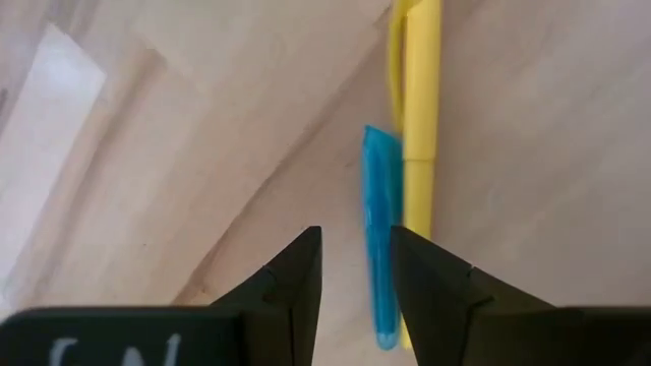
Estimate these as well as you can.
The approach-axis offset between the TCP and the yellow marker at (419, 132) is 0.020 m.
The left-right offset of the blue marker at (378, 234) with respect to the end effector is 0.010 m to the right.
For alignment with the yellow marker at (419, 132), the direction of travel is right.
The gripper-frame vertical offset from the gripper line to the yellow marker at (419, 132) comes out to 0.033 m up.
Depth-wise, along the approach, the blue marker at (378, 234) lies in front of the fingers by 0.018 m.
